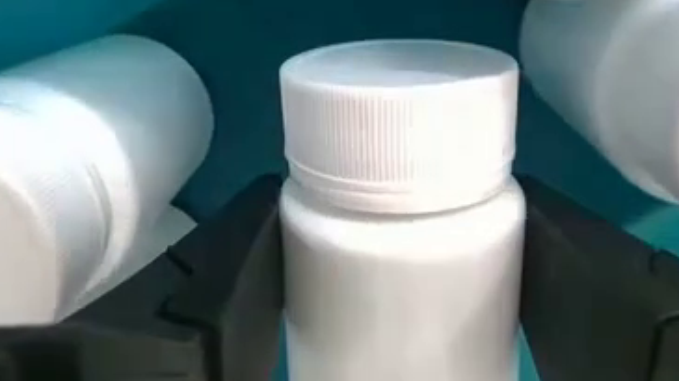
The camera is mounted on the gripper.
How much should the end effector move right or left, up or down, and forward or back to get to the pill bottle at <400, 201>? Reply in plain English.
Estimate: 0.2 in left, 0.6 in up and 1.0 in back.

Give the two-axis move, ignoring depth, that centers the gripper on the white ribbed cap at <400, 106>. Reply in plain English.
That's 0.2 in left and 1.1 in up.

What distance is the white ribbed cap at <400, 106> from the camera at? Reply in plain English.
About 3.0 in.

